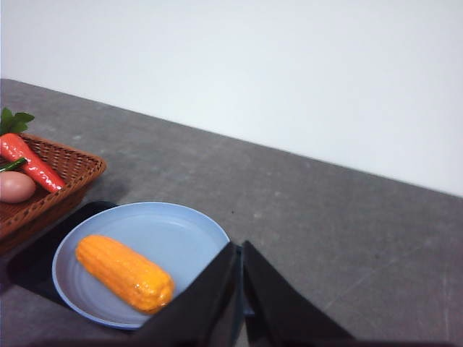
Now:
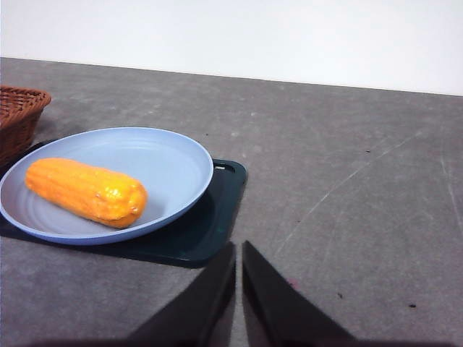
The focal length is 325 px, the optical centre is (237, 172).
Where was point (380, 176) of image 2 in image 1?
[384, 288]
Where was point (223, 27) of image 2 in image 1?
[262, 103]
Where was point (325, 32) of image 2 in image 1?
[355, 123]
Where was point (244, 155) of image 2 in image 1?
[262, 243]
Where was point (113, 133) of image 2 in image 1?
[152, 207]
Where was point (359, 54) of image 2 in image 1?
[385, 147]
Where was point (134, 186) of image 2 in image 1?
[165, 282]
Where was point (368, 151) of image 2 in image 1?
[377, 256]
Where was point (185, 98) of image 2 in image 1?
[218, 166]
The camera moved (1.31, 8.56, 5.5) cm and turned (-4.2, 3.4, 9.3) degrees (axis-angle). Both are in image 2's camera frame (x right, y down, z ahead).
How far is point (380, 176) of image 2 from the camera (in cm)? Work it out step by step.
In image 1: (384, 288)
Lens distortion: small
Corrected for the turn = (384, 288) rotated by (4.2, -3.4, -9.3) degrees = (373, 237)
Disparity in y = 237 − 176 = 61 px
Pixels from centre = 237 − 172 = 65 px
Depth = (focal length × move down − pixels from centre × move ahead) / disparity = (325 × 8.56 − 65 × 5.5) / 61 = (2782 − 357.5) / 61 = 2424.5 / 61 = 39.7 cm
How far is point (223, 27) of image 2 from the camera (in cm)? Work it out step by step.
In image 1: (262, 103)
Lens distortion: small
Corrected for the turn = (262, 103) rotated by (4.2, -3.4, -9.3) degrees = (229, 76)
Disparity in y = 76 − 27 = 49 px
Pixels from centre = 76 − 172 = -96 px
Depth = (focal length × move down − pixels from centre × move ahead) / disparity = (325 × 8.56 − (-96) × 5.5) / 49 = (2782 − (-528)) / 49 = 3310 / 49 = 67.6 cm
